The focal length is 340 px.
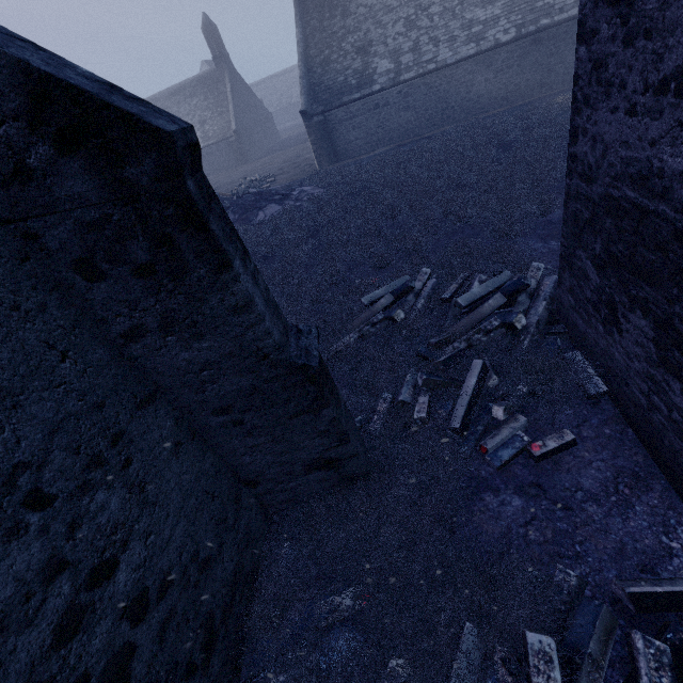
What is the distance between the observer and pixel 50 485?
1.95 metres

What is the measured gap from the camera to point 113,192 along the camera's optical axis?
1.94m

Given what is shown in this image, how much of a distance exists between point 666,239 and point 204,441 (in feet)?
13.9

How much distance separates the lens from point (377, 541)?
134 inches

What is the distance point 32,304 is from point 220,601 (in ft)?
9.31

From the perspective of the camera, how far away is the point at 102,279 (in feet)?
7.20

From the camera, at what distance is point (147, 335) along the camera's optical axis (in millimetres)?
2482

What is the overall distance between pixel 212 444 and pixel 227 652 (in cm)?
181

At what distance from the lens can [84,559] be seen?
6.75 feet

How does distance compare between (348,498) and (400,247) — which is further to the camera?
(400,247)

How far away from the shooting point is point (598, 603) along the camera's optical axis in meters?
2.69

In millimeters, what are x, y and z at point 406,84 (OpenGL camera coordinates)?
(3586, 14256, -18969)

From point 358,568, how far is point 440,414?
2023 millimetres

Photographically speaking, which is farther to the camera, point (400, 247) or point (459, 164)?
point (459, 164)

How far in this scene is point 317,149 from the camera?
21203 mm

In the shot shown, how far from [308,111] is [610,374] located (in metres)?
21.9

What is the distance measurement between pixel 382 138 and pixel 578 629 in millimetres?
23221

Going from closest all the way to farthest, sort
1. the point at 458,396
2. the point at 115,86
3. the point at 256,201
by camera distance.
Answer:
the point at 115,86
the point at 458,396
the point at 256,201

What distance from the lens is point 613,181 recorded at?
326cm

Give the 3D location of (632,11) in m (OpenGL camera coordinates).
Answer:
(2.23, 2.53, -2.62)

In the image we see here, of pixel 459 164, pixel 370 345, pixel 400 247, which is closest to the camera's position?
pixel 370 345

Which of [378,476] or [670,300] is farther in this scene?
[378,476]

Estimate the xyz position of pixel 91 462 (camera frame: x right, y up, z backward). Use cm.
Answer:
(-160, -78, -219)
